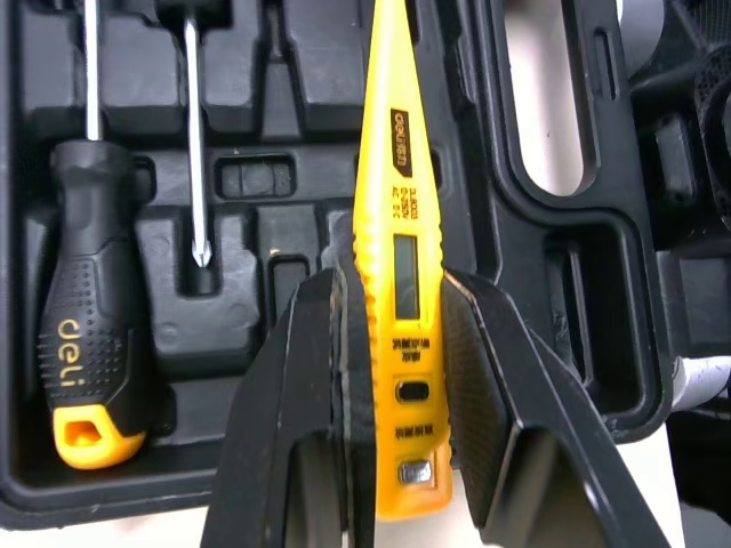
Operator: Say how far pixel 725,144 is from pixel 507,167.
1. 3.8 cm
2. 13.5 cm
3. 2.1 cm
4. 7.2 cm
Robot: 4.
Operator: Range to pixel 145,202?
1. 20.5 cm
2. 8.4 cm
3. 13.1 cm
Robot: 3.
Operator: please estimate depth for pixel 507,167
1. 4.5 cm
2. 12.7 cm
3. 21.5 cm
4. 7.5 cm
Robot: 2.
